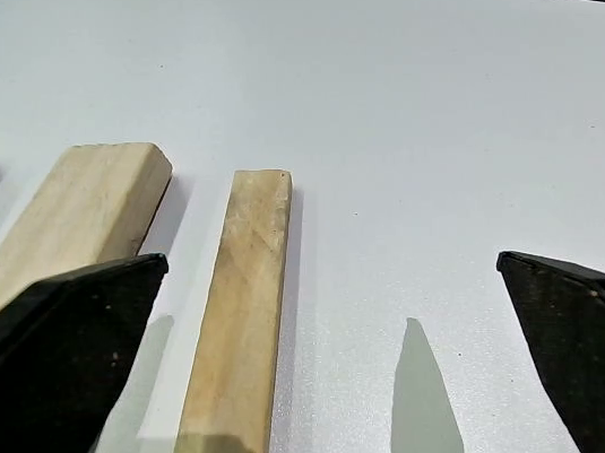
What's the 3D distance the spot at pixel (68, 289) to the crossbar at pixel (233, 353) (cm)? Answer in JSON. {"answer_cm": 5.6}
What depth would a depth sensor at the camera report for the crossbar at pixel (233, 353) (cm)? Answer in JSON. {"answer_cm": 11.0}
I want to know how far the spot at pixel (369, 407) is from the camera. (Unit: cm) Answer in JSON. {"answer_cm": 11.1}
How far does the spot at pixel (157, 401) lie from the point of view of this shot (cm)? Answer in JSON. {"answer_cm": 11.5}
What distance separates the spot at pixel (544, 189) from the spot at pixel (228, 258) (cm)? Answer in JSON. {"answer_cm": 15.2}
Depth to the spot at pixel (197, 414), please. (Unit: cm) Answer in JSON. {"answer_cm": 10.0}
the depth at the spot at pixel (380, 88) (cm)? Answer in JSON. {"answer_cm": 21.1}
